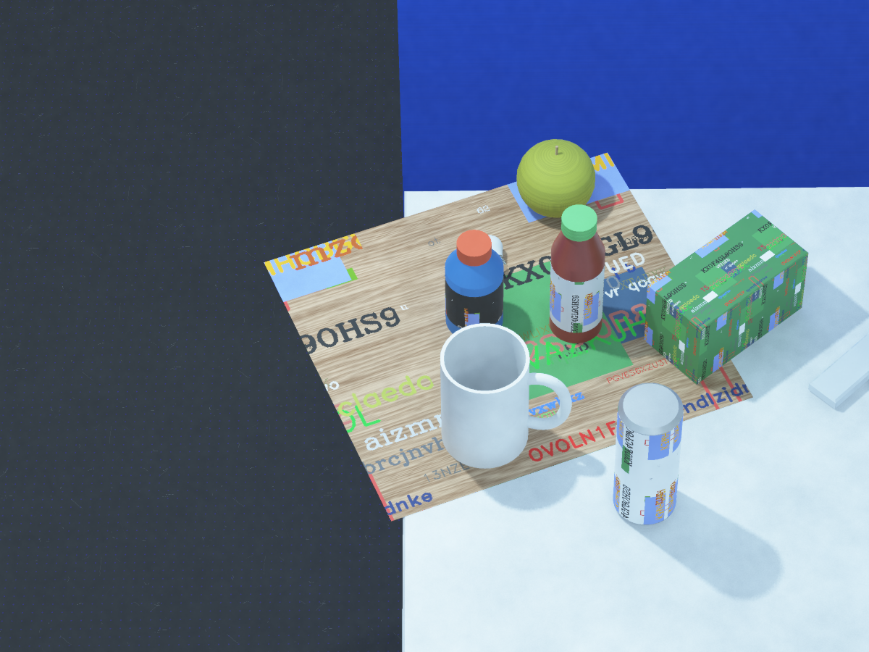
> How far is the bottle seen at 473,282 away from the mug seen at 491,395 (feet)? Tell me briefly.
Somewhere around 0.5 ft.
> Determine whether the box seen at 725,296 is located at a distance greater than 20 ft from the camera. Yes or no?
No.
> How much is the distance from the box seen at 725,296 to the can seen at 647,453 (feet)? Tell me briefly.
Roughly 0.7 ft in a straight line.
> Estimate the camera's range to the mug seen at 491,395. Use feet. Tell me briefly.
Close to 8.7 ft.
